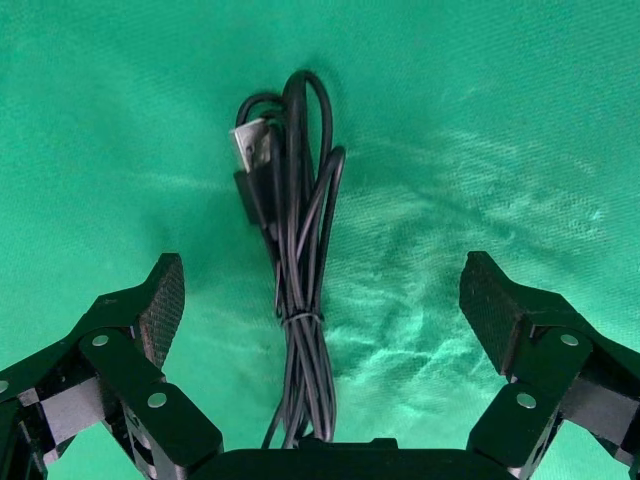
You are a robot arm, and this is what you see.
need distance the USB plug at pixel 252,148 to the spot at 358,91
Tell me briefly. Best guess: 37 millimeters.
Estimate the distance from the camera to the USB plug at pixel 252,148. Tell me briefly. 133 millimeters.
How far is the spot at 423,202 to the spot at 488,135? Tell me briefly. Just about 29 millimeters.
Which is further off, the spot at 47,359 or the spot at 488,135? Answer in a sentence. It would be the spot at 488,135.
